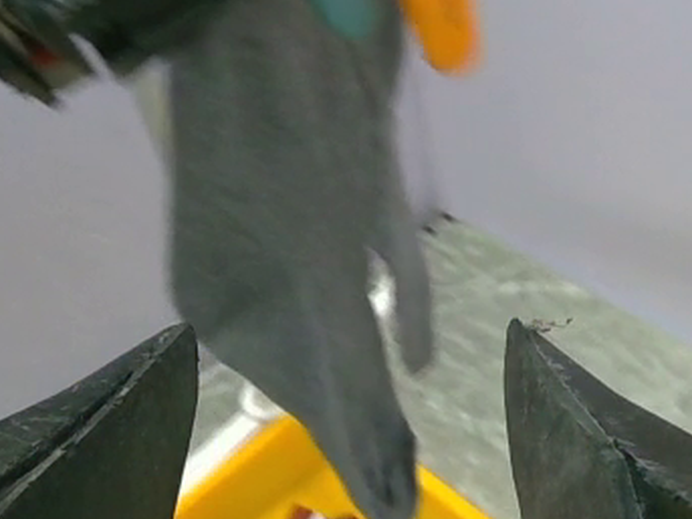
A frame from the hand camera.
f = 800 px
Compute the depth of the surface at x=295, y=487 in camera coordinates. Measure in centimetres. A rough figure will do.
Somewhere near 66 cm.
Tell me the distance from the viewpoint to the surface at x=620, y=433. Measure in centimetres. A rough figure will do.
Estimated at 9 cm.
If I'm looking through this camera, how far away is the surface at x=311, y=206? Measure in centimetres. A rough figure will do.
It's 26 cm away.
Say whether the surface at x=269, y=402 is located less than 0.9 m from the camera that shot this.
Yes.
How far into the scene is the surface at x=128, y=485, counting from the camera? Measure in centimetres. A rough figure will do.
I'd say 11 cm.
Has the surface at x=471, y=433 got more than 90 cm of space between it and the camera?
No.
